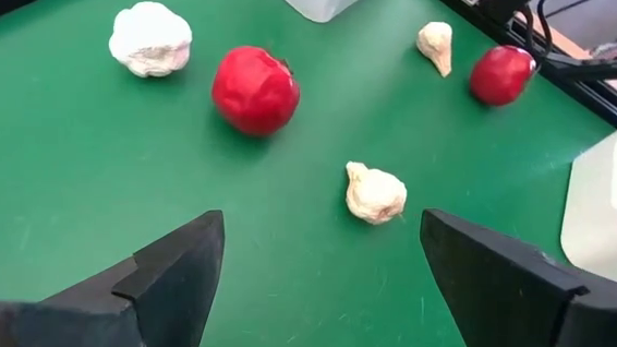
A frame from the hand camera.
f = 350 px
1. State the gripper-frame displacement from the fingertips to the glossy round red fruit at x=255, y=85. In cm, please.
3.5 cm left, then 2.5 cm up, then 16.4 cm forward.
2. how much to move the arm left or right and up or down so it lines up with the white garlic-like bulb at x=150, y=36
In cm, please.
11.4 cm left, then 5.9 cm up.
3. How far in front of the tool tip does the small white garlic bulb at x=376, y=192 sit along the tool axis, ignoring sideways offset? In cm, please.
About 15.7 cm.
4. How far do I shift left or right to line up with the small white garlic bulb at x=376, y=192? In cm, please.
5.8 cm right.
